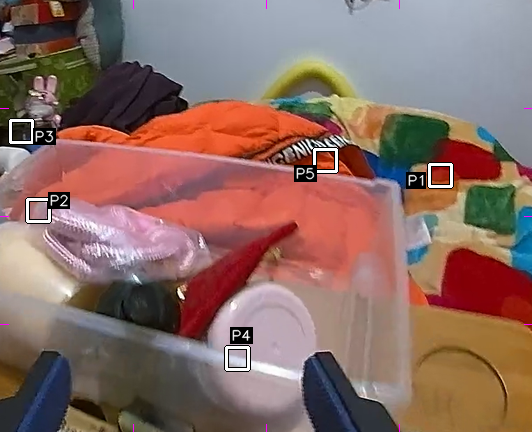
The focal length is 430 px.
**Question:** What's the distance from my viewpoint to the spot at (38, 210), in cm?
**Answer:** 21.3

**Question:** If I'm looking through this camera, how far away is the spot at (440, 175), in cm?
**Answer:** 77.5

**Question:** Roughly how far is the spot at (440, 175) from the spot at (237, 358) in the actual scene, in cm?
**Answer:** 72.7

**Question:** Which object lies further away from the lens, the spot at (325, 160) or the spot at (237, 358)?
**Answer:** spot at (325, 160)

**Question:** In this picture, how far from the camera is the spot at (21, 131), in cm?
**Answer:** 165.1

